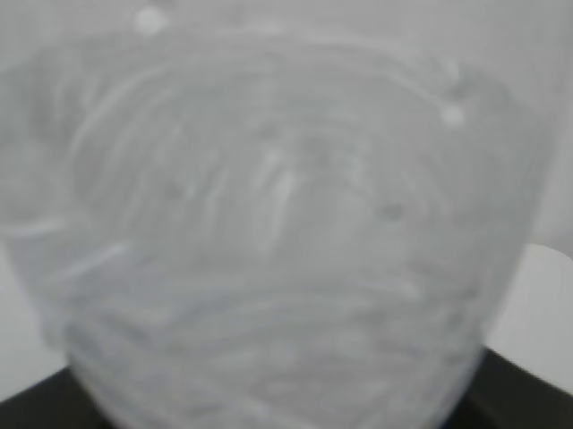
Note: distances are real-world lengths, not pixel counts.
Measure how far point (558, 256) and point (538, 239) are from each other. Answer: roughly 0.024m
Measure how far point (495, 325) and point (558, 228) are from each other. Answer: roughly 0.155m
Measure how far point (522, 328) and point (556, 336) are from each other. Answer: roughly 0.024m
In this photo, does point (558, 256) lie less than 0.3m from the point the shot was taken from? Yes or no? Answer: no
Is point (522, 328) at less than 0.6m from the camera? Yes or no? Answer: yes
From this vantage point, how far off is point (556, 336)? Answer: roughly 0.331m
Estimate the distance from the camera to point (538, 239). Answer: roughly 0.436m
